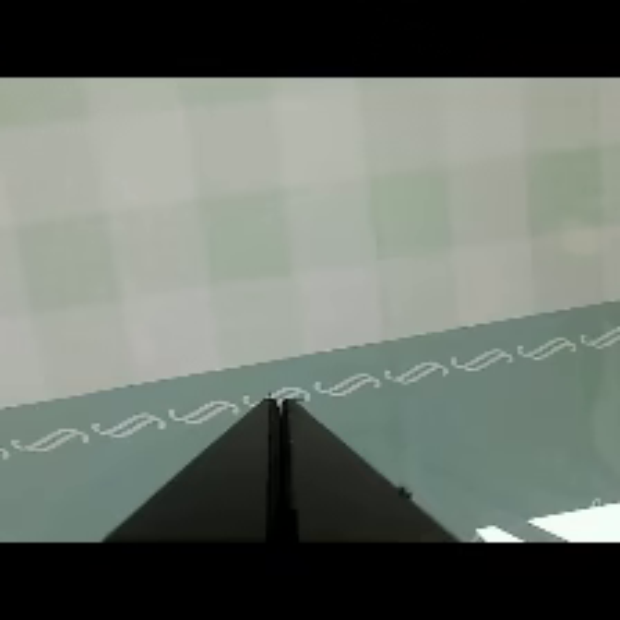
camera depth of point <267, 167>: 0.297 metres
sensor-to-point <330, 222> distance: 0.306 metres
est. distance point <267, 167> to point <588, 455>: 0.225 metres
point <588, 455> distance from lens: 0.351 metres
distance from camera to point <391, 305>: 0.319 metres
